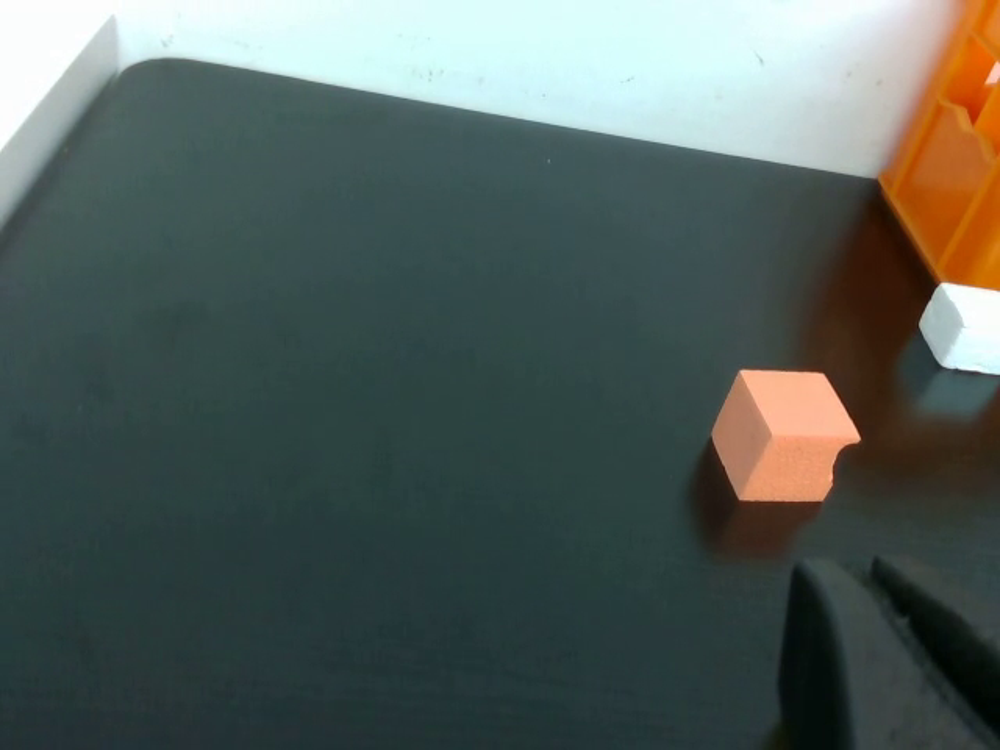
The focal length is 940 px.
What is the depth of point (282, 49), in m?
0.585
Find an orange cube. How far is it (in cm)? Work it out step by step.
Position in the image: (782, 436)
Edge pixels: (711, 435), (858, 435)
Size in the image = 858 - 711 = 147 px
Physical size: about 6.0 cm
Distance from the camera = focal length * physical size / size in the image = 940 * 6.0 / 147 = 38.4 cm
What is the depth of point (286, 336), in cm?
41.6
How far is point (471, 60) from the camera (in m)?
0.585
